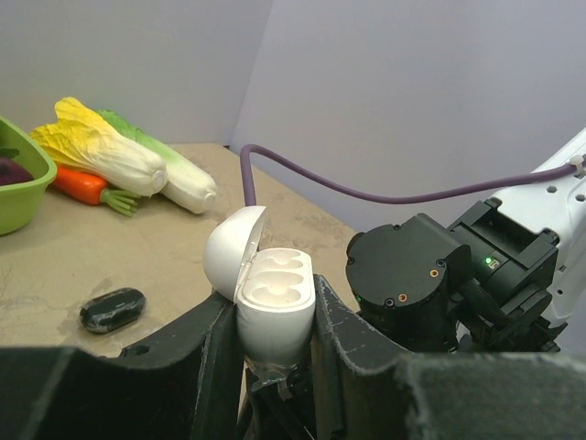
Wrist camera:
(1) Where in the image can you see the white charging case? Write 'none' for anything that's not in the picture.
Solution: (276, 316)
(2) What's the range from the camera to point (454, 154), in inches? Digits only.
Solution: 28.4
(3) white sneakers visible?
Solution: no
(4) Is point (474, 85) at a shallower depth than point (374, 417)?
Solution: no
